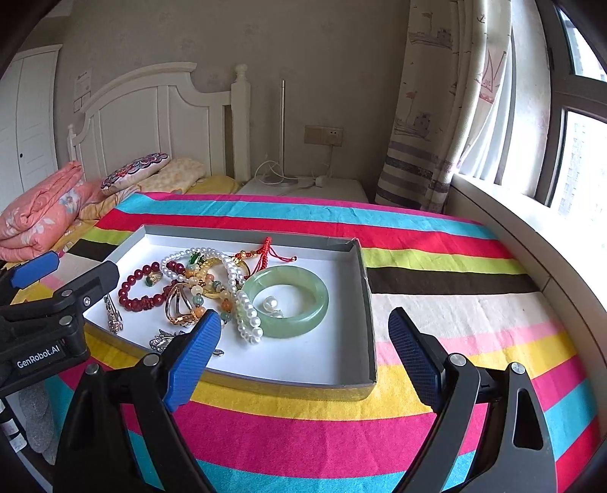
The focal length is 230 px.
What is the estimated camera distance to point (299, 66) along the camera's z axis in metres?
0.796

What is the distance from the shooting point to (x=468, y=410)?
0.042 metres

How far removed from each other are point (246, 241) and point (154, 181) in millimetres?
791

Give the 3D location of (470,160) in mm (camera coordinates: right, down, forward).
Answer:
(456, -248, 492)

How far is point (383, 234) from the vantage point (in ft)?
1.109

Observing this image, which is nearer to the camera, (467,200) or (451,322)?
(451,322)

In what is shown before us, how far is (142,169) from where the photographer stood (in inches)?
30.26

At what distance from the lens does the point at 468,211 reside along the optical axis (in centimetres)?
46.8

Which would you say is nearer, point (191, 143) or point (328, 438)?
point (328, 438)

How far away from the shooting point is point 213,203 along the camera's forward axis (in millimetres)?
416

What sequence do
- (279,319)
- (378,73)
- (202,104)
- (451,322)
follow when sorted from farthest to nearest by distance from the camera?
(202,104)
(378,73)
(451,322)
(279,319)

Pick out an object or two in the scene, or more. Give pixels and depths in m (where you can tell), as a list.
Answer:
- jade bangle [285,302]
- striped cloth [436,243]: 0.323 m

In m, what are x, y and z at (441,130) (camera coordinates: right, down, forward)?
(0.440, -0.386, 0.587)

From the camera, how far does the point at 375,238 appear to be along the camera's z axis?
0.325 meters

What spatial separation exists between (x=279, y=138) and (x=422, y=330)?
1025 mm

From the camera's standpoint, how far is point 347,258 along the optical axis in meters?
0.261

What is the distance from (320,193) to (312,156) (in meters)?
0.269

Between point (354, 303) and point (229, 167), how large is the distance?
1055 millimetres
